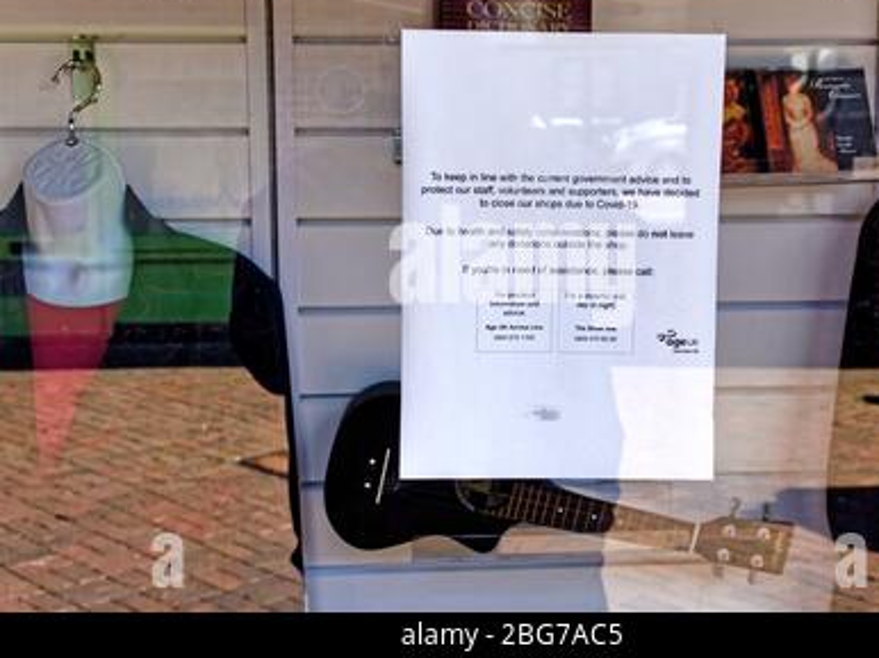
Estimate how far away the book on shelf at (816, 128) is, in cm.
253.7
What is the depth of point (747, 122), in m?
2.475
